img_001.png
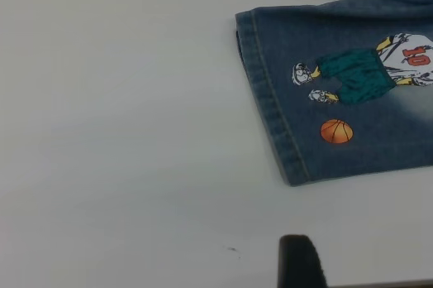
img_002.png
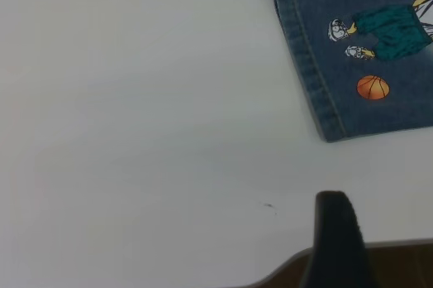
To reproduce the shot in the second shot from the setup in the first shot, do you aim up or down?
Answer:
down
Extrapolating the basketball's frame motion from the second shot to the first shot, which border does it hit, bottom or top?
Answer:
bottom
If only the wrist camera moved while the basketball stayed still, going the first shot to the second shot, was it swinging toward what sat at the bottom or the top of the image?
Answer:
the bottom
